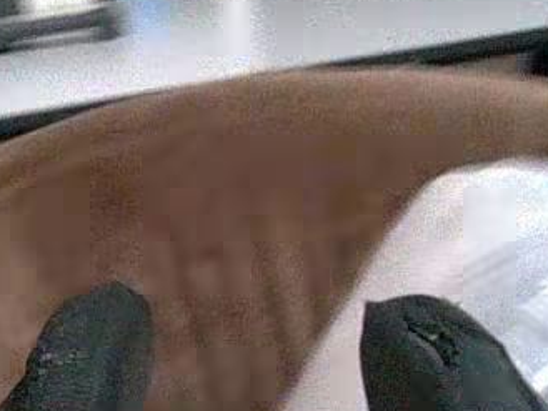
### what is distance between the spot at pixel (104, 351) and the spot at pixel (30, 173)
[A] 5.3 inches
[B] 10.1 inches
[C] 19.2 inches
C

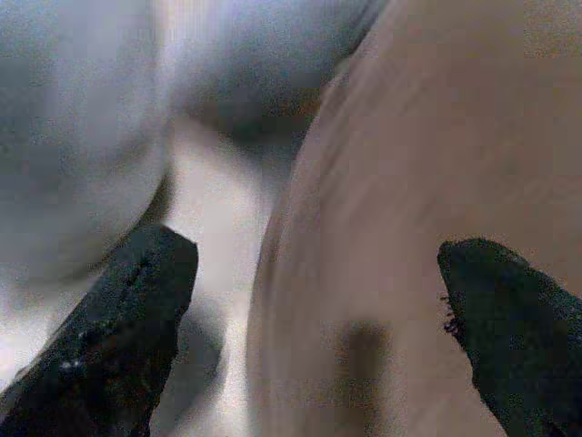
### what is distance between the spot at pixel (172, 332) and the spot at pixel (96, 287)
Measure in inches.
0.7 inches.

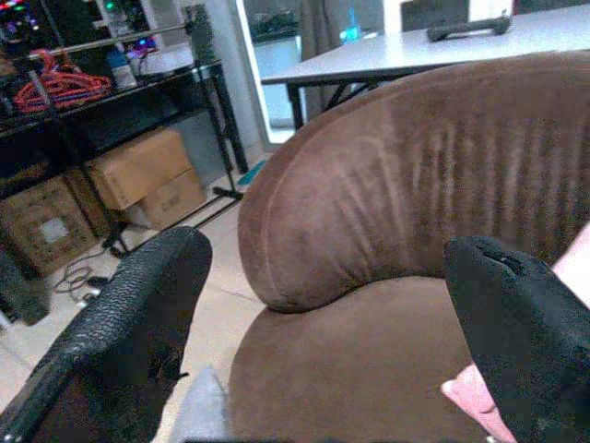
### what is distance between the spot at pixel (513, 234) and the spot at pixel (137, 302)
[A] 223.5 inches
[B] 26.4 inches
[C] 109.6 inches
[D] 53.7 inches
B

